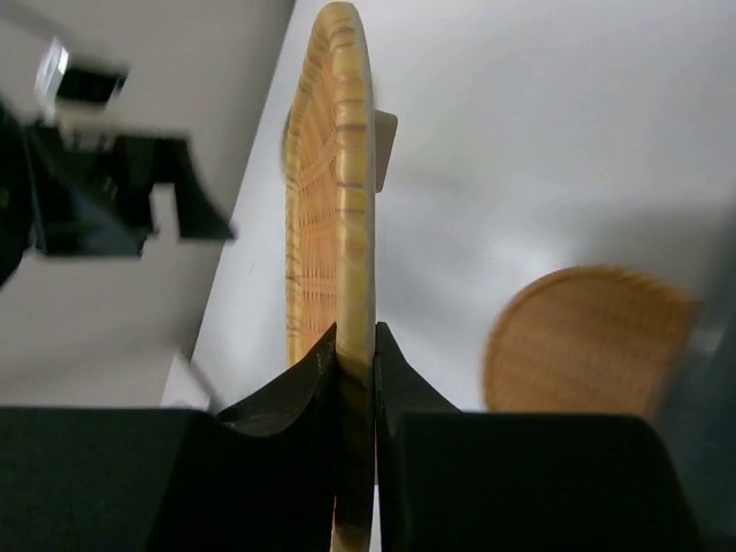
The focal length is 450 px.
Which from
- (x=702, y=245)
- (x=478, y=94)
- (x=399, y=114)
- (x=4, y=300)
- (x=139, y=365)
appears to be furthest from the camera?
(x=139, y=365)

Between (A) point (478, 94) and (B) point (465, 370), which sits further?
(A) point (478, 94)

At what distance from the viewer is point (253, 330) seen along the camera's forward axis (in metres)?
0.713

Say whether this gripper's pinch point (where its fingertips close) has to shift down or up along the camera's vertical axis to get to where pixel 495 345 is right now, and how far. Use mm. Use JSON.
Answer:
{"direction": "down", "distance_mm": 43}

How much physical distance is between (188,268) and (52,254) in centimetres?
54.7

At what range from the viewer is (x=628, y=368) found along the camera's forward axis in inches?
12.39

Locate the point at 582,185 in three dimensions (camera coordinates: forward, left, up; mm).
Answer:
(369, -168, 72)

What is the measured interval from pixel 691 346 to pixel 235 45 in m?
0.815

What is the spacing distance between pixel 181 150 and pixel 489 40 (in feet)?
1.064

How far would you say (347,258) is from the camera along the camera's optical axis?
0.362ft

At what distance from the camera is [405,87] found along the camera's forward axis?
1.777 ft

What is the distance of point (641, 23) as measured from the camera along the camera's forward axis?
354mm

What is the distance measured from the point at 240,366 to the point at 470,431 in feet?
2.431

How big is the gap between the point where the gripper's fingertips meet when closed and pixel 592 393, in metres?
0.254

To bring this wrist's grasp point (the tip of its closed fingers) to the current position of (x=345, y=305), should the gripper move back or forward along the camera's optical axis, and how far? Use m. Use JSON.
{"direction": "back", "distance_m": 0.038}

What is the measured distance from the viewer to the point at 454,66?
0.489 meters

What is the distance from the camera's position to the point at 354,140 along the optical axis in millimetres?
113

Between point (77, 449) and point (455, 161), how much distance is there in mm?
467

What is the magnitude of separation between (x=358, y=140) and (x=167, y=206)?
2.586 feet

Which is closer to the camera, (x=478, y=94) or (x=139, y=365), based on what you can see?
(x=478, y=94)

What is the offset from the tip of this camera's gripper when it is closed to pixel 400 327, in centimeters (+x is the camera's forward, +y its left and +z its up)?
(34.0, -3.0, -4.0)

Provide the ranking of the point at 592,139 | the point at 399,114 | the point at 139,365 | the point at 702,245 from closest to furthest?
the point at 702,245 < the point at 592,139 < the point at 399,114 < the point at 139,365

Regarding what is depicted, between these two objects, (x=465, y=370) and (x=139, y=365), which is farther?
(x=139, y=365)

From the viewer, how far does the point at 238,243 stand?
31.31 inches

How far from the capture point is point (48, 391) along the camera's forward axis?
768 millimetres

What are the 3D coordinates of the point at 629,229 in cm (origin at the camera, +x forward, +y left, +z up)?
(33.8, -18.9, 3.3)

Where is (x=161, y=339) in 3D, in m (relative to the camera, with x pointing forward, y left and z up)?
(0.869, 0.419, -0.130)
